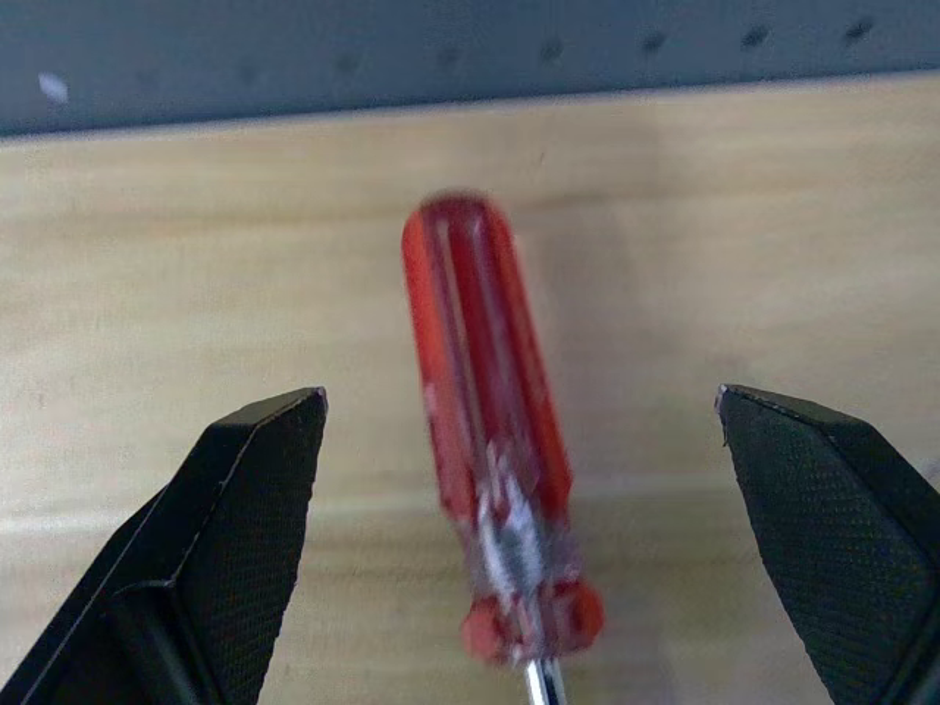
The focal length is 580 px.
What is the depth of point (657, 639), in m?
0.100
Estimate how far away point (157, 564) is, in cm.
5.8
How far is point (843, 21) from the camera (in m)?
0.154
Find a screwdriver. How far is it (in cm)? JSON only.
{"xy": [501, 461], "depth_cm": 10.7}
